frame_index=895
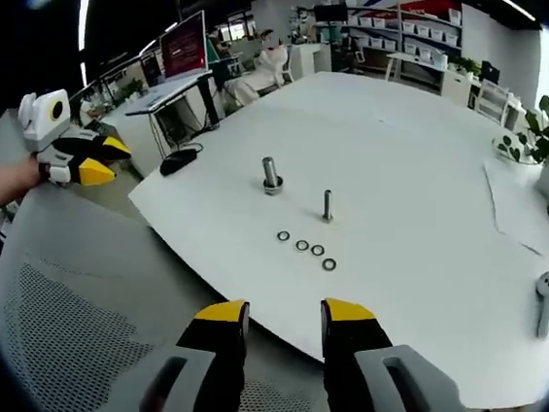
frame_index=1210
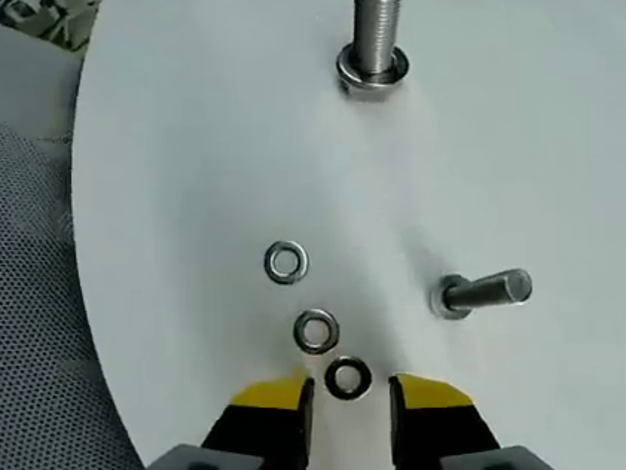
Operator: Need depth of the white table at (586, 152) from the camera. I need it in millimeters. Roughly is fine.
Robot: around 134 millimetres
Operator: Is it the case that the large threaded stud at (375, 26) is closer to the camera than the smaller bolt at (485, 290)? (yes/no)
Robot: no
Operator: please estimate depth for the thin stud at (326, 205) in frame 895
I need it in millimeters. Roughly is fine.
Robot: around 287 millimetres
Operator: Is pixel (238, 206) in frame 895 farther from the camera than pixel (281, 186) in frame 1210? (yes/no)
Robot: yes
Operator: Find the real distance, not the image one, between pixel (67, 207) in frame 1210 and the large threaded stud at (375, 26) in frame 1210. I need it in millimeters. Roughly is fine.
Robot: around 214 millimetres
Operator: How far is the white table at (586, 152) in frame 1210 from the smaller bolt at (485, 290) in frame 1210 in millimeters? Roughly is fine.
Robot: around 146 millimetres
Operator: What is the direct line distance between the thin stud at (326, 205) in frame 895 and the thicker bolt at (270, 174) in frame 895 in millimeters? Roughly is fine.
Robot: around 114 millimetres
